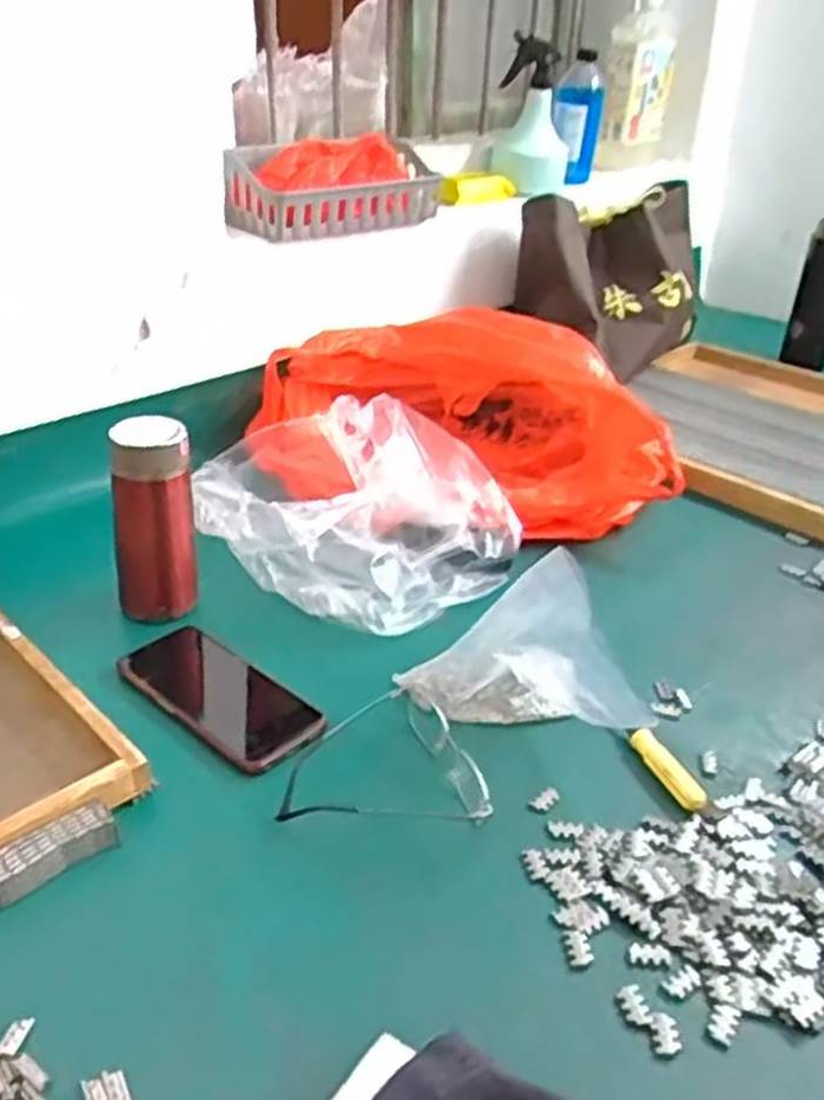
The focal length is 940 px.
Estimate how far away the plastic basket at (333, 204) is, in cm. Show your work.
Edge pixels: (224, 196), (440, 190)
Physical span ≈ 25.2 cm
Span in pixels = sqrt((440 - 224)^2 + (196 - 190)^2) = 216 px
Distance = focal length * physical span / span in pixels = 940 * 25.2 / 216 = 109.7 cm
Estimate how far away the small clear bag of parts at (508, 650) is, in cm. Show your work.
Edge pixels: (395, 682), (629, 683)
Physical span ≈ 16.2 cm
Span in pixels = sqrt((629 - 395)^2 + (683 - 682)^2) = 234 px
Distance = focal length * physical span / span in pixels = 940 * 16.2 / 234 = 65.1 cm
